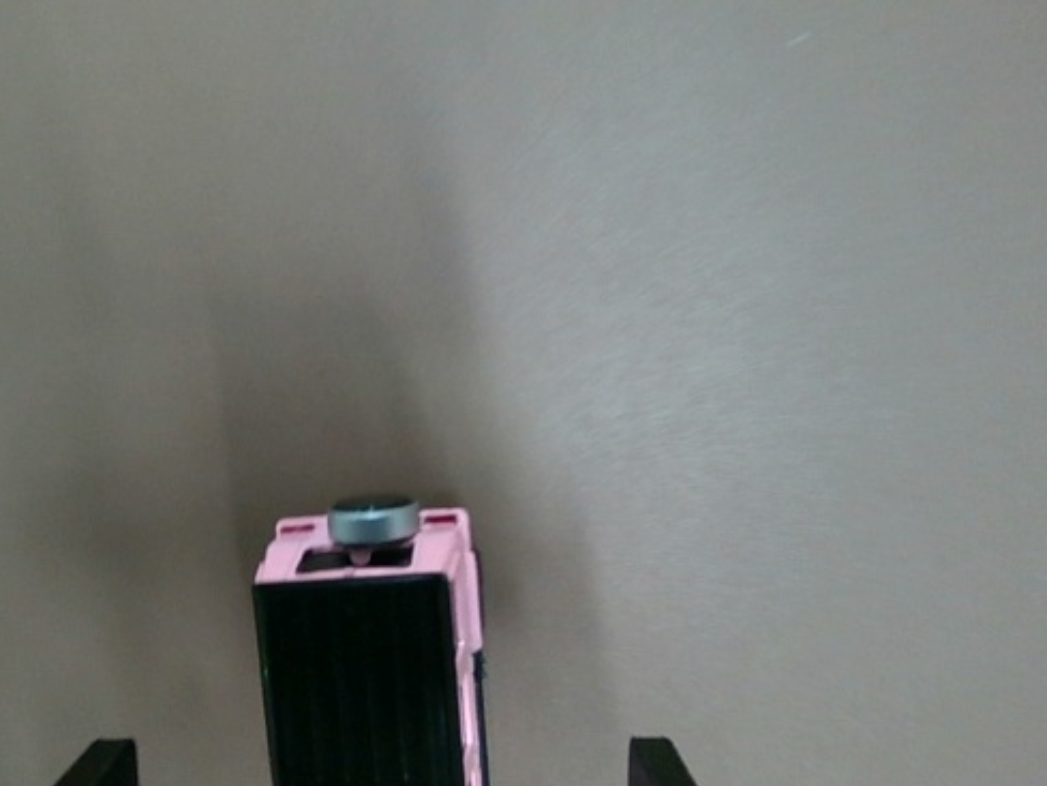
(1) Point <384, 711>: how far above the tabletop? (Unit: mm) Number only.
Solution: 47
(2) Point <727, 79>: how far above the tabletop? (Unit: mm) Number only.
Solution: 0
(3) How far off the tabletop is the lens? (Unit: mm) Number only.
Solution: 220
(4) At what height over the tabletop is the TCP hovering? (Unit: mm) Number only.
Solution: 64
